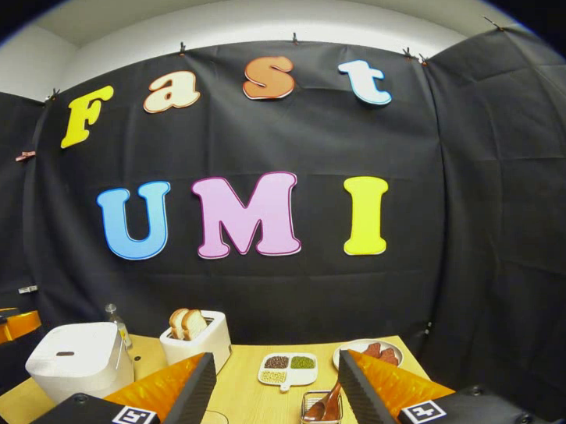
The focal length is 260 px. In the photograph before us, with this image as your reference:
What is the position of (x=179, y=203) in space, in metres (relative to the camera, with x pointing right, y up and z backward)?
(-0.357, 0.043, -0.814)

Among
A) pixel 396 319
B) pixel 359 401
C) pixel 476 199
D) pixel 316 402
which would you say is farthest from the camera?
pixel 396 319

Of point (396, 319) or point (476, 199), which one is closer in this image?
point (476, 199)

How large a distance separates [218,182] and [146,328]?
720 mm

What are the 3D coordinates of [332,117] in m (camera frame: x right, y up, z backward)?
(0.175, 0.388, -0.823)

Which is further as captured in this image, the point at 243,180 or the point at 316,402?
the point at 243,180

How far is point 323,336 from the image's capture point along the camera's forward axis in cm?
79.9

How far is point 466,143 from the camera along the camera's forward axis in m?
0.713

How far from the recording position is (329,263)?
0.808 meters

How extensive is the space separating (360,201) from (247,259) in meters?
0.438

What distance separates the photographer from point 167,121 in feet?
2.737

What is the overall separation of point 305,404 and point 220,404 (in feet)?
0.715

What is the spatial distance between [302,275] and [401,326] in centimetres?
48.5

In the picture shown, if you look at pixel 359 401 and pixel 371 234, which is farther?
pixel 371 234

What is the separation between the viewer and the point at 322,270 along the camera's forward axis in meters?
0.807

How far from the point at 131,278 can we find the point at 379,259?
0.930 metres

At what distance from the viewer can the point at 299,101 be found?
826 mm

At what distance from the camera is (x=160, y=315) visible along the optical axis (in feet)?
2.623

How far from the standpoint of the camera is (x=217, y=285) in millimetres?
804

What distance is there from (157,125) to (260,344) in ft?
3.374

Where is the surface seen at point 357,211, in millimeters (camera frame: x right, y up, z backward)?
(248, 6, -813)

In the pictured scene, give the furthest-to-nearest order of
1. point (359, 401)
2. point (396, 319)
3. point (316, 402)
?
point (396, 319), point (316, 402), point (359, 401)

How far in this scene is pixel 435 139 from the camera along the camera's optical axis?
2.723 feet
